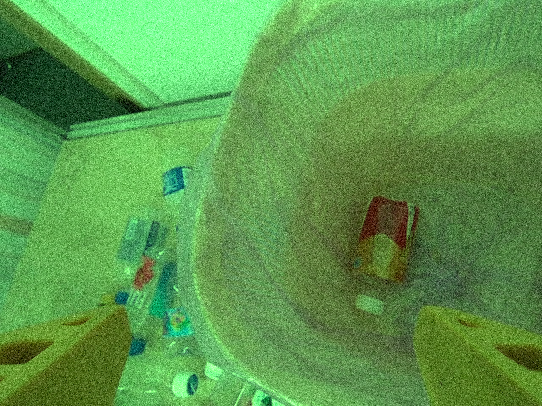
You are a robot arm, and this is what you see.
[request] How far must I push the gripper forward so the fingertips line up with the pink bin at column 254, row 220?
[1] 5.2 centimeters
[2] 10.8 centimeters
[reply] 2
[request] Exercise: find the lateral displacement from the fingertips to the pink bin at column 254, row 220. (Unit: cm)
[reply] 1.1 centimeters to the left
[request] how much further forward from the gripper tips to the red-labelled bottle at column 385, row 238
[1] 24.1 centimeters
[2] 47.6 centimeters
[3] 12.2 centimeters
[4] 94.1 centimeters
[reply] 1
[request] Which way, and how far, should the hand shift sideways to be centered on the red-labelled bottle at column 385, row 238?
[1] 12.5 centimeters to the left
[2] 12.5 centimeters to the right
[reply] 2
